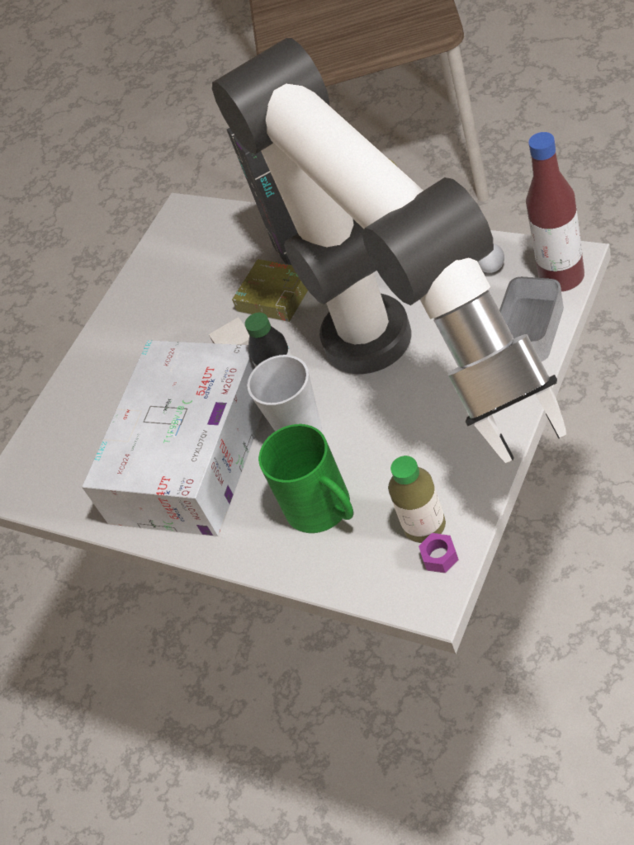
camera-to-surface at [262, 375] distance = 1.5 m
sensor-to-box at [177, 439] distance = 1.5 m
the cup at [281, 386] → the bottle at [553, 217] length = 0.4 m
